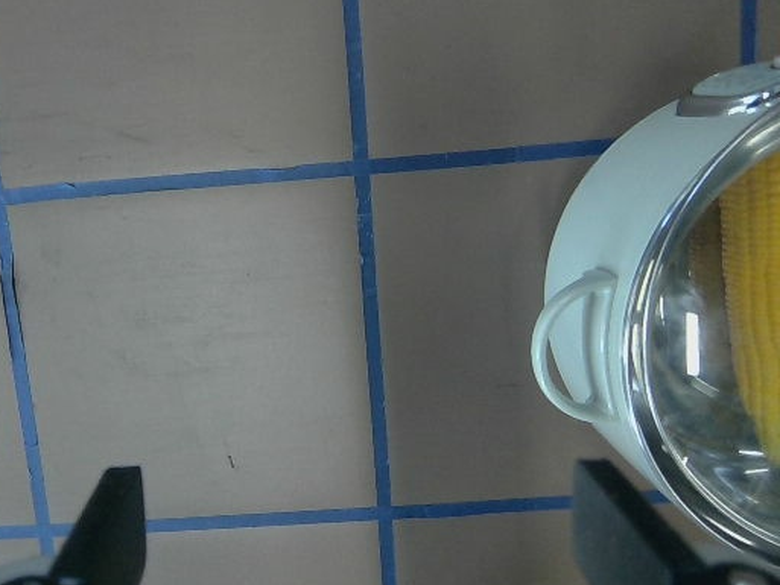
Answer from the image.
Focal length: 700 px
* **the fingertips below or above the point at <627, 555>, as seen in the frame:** Above.
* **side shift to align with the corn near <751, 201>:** 21.7 cm right.
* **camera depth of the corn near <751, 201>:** 35.5 cm.
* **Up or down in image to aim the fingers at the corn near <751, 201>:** Up.
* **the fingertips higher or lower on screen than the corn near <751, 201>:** Lower.
